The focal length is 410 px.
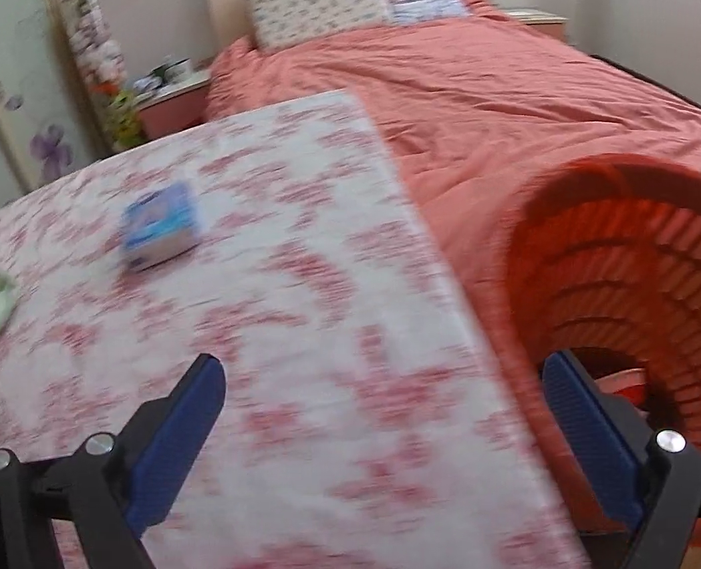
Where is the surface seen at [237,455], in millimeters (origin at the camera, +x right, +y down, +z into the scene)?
(-48, 73, 159)

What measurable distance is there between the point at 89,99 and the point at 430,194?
222.4 centimetres

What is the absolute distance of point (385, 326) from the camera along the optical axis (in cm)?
19.4

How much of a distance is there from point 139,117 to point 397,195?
2195 mm

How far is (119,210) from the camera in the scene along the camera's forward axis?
1.084 ft

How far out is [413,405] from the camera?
6.42 inches

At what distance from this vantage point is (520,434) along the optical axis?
0.473 ft

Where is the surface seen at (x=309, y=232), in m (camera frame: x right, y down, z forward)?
(-0.026, -0.032, 0.255)

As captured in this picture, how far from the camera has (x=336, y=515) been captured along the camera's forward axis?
0.445 feet

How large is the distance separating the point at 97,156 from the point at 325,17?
1542 millimetres

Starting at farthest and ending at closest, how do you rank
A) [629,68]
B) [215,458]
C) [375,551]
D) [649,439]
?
1. [629,68]
2. [215,458]
3. [375,551]
4. [649,439]

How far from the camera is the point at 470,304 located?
0.205m

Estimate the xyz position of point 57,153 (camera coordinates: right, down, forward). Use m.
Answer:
(-1.492, -0.606, 1.603)

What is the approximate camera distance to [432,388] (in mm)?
167

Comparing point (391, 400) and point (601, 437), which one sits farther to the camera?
point (391, 400)

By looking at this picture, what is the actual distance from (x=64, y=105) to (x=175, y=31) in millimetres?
745

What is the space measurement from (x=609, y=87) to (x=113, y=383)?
1.369 meters

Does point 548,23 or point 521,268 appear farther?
point 548,23

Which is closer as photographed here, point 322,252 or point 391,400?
point 391,400

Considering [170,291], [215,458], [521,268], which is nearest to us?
[215,458]

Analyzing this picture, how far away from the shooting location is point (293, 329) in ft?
0.663

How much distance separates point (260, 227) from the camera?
0.878 feet

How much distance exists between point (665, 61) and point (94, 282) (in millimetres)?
3037
